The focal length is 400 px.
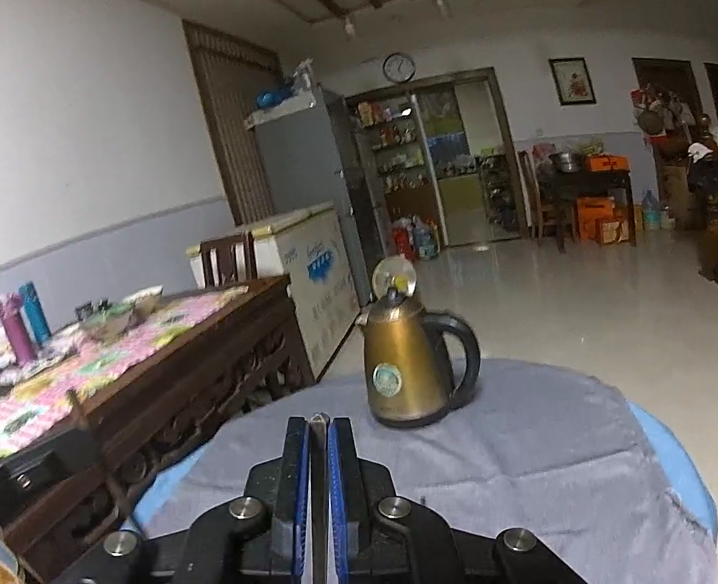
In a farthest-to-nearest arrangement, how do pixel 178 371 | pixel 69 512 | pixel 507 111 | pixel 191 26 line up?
pixel 507 111 > pixel 191 26 > pixel 178 371 > pixel 69 512

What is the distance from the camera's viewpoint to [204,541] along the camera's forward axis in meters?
0.07

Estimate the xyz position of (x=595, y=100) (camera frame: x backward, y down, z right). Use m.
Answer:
(-3.708, -2.246, 2.780)

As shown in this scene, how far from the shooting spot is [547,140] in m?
4.05

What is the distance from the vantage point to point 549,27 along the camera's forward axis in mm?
3533

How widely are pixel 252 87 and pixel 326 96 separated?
78.8 cm

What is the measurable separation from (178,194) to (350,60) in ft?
10.47

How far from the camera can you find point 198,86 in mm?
2463

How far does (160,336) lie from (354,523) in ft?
2.77

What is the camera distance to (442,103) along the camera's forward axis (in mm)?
4470

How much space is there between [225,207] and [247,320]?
6.274 ft

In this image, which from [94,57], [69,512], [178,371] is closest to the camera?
[69,512]

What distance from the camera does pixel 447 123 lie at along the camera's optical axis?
4556 mm

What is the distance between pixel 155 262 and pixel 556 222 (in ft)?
12.26

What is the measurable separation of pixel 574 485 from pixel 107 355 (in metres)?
0.92

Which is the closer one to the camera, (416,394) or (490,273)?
(416,394)

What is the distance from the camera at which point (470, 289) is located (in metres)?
3.15

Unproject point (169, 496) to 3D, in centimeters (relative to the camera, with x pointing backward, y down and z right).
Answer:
(-57.1, 34.9, -32.0)

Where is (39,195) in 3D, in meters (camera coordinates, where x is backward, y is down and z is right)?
(-1.277, -0.449, -1.332)

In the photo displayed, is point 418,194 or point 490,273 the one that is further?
point 418,194

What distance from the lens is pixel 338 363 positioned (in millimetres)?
2375

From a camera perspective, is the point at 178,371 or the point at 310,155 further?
the point at 310,155

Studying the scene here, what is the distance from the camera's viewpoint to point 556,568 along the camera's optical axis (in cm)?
6.7
